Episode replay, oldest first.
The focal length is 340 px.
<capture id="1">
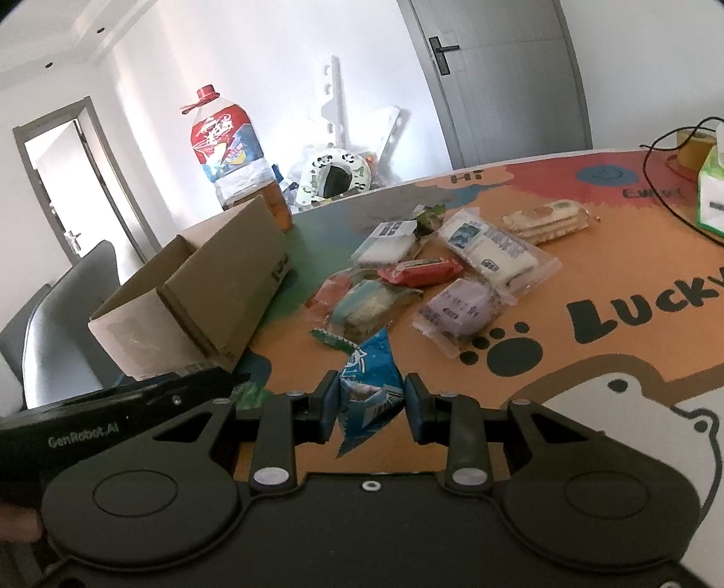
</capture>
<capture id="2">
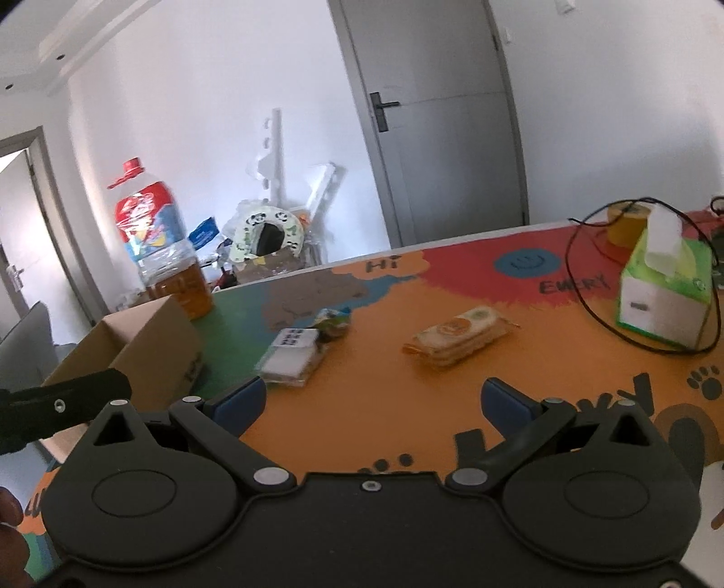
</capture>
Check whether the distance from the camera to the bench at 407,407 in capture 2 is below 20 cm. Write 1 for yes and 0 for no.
0
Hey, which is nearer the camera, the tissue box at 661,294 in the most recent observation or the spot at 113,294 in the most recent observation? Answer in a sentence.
It looks like the tissue box at 661,294 in the most recent observation is nearer.
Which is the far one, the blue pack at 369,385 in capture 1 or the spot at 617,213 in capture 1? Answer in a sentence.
The spot at 617,213 in capture 1 sits farther back.
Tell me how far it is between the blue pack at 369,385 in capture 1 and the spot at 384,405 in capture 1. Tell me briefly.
Best guess: 1.0 cm.
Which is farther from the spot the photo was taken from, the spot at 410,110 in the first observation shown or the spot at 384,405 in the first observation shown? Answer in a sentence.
It's the spot at 410,110 in the first observation shown.
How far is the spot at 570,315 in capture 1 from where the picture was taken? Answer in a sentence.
That's 20.4 cm.
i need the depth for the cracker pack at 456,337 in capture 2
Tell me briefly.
28.8 cm or so.
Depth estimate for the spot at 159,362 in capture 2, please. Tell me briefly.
29.0 cm from the camera.
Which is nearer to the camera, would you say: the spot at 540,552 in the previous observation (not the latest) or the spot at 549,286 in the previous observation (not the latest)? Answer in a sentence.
I'd say the spot at 540,552 in the previous observation (not the latest).
